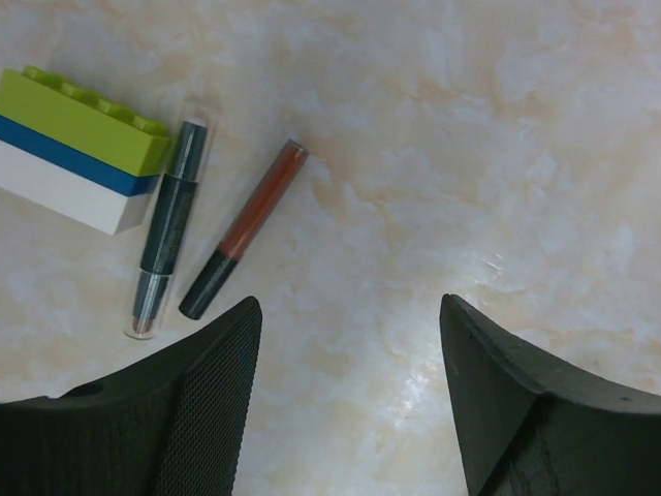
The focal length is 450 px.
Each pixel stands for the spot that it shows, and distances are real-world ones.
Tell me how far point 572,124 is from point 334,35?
0.430ft

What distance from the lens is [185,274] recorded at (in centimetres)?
23.8

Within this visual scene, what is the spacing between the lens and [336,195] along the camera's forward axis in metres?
0.232

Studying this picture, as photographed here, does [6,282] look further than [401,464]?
No

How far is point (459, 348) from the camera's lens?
0.122 metres

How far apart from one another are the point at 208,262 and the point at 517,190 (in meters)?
0.166

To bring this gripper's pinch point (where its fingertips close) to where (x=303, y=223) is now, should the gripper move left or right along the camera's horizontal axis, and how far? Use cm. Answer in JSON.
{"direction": "left", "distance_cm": 2.1}

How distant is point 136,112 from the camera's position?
221 mm

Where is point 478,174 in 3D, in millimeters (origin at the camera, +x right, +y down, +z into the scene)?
(78, -39, 231)

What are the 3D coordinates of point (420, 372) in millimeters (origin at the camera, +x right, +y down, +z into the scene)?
(52, 71, 252)

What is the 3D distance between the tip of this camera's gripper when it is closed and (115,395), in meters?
0.089

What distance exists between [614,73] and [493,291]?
0.129 meters

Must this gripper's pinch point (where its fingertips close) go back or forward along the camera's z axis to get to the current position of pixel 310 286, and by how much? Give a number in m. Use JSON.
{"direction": "forward", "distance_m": 0.092}

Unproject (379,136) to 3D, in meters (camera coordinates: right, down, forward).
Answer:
(0.025, -0.056, 0.226)

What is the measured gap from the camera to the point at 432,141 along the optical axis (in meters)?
0.227

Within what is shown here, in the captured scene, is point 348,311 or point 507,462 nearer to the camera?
point 507,462

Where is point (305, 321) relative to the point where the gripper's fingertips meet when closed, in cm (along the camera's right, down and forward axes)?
(-2.0, 2.1, 9.6)

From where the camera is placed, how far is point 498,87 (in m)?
0.222

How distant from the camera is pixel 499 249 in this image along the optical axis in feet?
0.784

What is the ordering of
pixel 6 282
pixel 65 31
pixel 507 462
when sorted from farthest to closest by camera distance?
pixel 6 282 → pixel 65 31 → pixel 507 462

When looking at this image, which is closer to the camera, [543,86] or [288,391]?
[543,86]

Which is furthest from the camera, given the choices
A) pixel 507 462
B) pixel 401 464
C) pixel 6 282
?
pixel 401 464

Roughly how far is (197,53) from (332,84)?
6.6 centimetres

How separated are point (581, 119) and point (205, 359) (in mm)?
225

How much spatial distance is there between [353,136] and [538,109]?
0.097m

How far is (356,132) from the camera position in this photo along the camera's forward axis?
8.88 inches

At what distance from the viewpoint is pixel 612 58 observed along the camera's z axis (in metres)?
0.220
